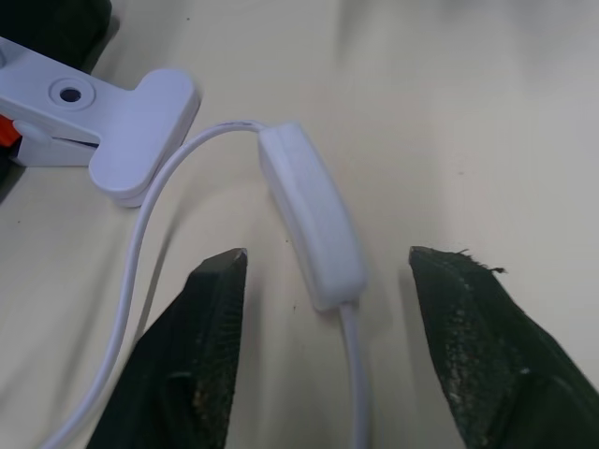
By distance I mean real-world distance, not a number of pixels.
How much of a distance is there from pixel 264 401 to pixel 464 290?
7.3cm

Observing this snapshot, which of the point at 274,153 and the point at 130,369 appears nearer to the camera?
the point at 130,369

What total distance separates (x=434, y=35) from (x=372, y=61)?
1.19 inches

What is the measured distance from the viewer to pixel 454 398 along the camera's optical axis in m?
0.08

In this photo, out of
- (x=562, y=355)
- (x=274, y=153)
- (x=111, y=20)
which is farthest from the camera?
(x=111, y=20)

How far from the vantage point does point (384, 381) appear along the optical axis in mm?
105

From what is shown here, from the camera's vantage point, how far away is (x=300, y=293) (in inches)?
4.98

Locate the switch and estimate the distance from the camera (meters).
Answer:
(312, 227), 0.100 meters

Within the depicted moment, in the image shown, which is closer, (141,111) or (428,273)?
(428,273)

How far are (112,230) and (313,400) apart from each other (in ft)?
0.37

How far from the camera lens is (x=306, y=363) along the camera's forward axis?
11.5 cm

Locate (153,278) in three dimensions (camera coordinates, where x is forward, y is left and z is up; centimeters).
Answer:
(14.4, 5.7, -2.0)

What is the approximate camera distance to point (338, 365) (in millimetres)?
112

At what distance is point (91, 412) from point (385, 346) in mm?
102

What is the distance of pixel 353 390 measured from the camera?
10.7 cm

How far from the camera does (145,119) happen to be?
169 mm

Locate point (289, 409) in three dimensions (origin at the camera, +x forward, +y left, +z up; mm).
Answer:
(110, 3, -55)

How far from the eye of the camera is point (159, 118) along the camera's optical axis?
170 mm
